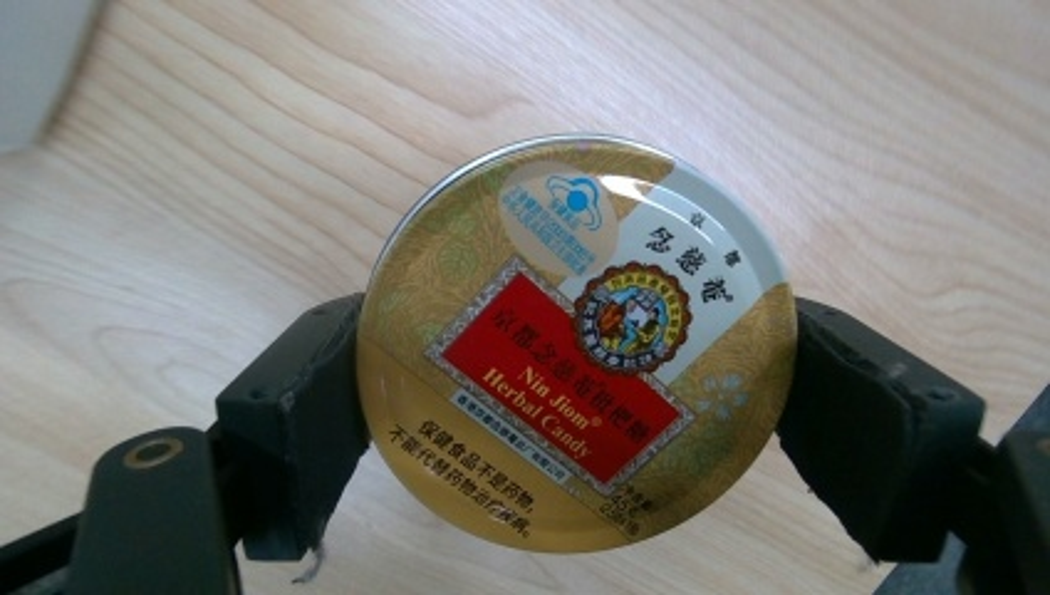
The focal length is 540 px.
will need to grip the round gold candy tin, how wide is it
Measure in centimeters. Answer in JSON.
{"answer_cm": 5.9}
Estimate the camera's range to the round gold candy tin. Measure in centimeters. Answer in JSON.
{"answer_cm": 7.1}
